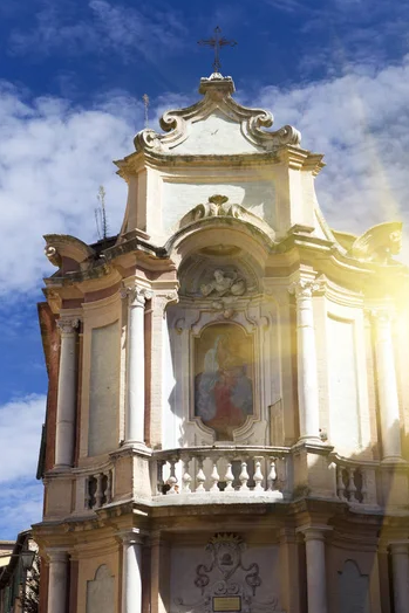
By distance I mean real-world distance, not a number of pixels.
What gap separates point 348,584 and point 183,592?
2789 millimetres

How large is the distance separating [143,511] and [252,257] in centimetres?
529

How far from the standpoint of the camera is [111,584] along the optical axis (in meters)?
18.8

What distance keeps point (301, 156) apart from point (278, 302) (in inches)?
120

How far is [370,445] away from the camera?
1979 cm

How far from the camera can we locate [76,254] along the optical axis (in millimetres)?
21537

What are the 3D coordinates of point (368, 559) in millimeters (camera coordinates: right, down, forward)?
(2804, 4336, 18938)

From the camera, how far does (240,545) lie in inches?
731

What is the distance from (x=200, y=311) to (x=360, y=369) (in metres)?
3.13

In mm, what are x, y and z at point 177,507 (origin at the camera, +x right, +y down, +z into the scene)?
(-436, 3251, 17965)

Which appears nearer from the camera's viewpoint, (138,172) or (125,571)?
(125,571)

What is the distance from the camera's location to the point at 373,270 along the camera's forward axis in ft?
68.6

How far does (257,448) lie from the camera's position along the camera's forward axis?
1836cm

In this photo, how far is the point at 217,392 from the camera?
800 inches

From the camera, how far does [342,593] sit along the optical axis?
18.5 metres

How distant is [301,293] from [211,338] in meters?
2.05

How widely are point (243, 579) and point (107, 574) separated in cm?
237

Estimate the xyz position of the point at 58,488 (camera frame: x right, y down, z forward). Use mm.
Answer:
(-2611, 3248, 19813)

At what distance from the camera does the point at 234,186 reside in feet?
69.3
